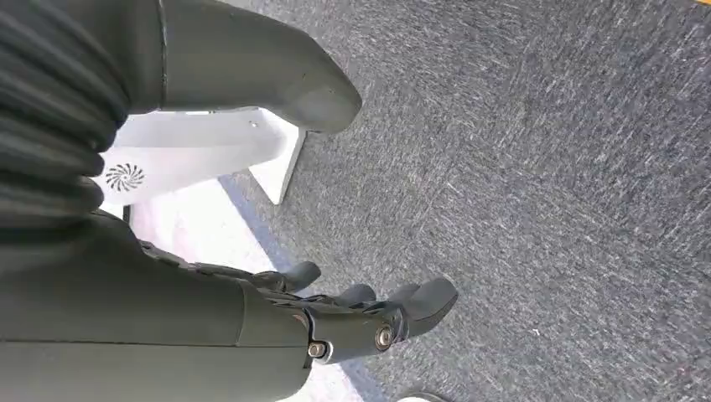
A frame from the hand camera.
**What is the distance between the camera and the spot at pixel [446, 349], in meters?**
0.907 m

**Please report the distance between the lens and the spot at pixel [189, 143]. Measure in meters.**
1.078 m

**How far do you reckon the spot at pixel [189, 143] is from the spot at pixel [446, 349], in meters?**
0.924 m

